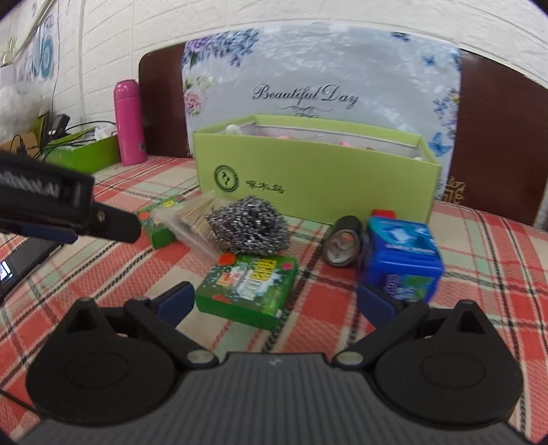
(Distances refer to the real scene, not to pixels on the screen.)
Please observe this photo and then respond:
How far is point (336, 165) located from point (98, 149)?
1.685ft

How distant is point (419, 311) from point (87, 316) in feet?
0.388

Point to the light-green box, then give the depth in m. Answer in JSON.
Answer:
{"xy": [314, 177], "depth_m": 0.251}

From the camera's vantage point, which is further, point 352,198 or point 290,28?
point 290,28

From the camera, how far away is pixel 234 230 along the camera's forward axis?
0.190 meters

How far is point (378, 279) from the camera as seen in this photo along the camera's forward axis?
0.511ft

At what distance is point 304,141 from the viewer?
236 mm

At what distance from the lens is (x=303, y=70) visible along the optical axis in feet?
1.115

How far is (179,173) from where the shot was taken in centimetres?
41.9

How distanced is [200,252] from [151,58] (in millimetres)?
493

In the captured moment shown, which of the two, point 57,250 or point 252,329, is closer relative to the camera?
point 252,329

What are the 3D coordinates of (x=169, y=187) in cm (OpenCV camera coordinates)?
(-16.1, -5.4, 36.4)

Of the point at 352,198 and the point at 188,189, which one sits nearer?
the point at 352,198

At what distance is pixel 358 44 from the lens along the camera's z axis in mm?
289

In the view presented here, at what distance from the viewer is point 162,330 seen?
6.7cm

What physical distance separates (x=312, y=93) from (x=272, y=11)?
0.175 m

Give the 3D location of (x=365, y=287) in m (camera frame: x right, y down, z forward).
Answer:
(0.045, 0.032, 0.116)

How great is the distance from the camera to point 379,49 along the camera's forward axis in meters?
0.280
